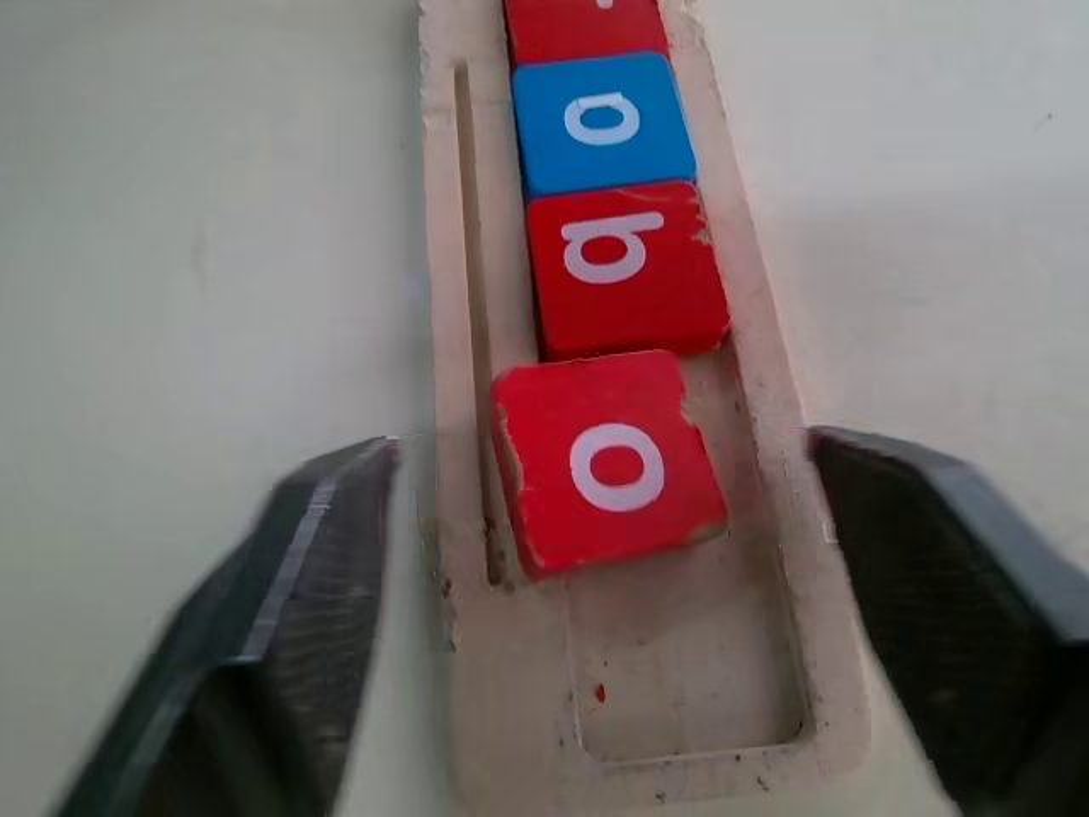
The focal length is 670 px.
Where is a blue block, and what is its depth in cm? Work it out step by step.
Location: (599, 119)
Endpoints: (519, 133), (683, 115)
Size in pixels = sqrt((683 - 519)^2 + (133 - 115)^2) = 165 px
True size: about 3.1 cm
Distance from the camera = focal length * true size / size in pixels = 670 * 3.1 / 165 = 12.6 cm
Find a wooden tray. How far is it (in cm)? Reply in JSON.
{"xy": [720, 645], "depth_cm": 10.0}
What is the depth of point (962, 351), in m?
0.118
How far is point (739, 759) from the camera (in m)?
0.094
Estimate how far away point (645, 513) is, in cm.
9.5
